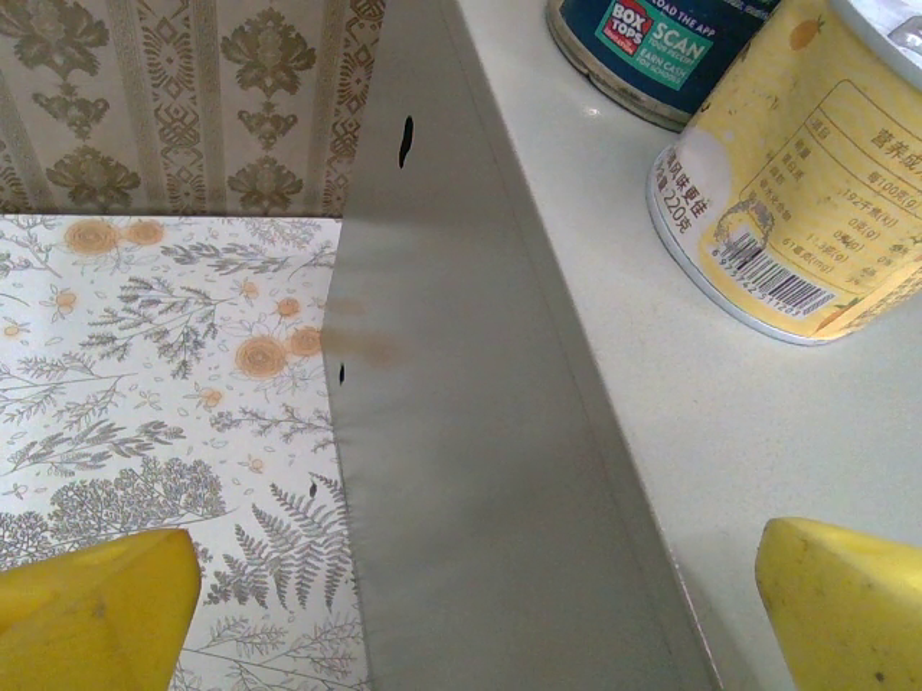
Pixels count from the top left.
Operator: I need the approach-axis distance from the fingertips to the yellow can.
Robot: 2.2 in
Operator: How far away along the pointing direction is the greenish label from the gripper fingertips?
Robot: 4.5 in
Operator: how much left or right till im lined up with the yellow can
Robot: right by 2.7 in
